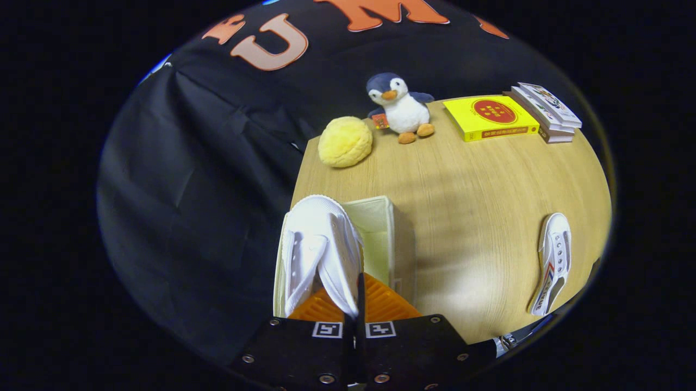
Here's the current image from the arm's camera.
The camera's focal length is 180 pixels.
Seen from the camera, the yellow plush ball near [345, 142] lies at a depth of 433 millimetres.
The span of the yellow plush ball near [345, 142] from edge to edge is 148 millimetres.
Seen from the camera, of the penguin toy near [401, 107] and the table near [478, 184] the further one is the penguin toy.
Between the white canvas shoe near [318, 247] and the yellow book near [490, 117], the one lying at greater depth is the yellow book.
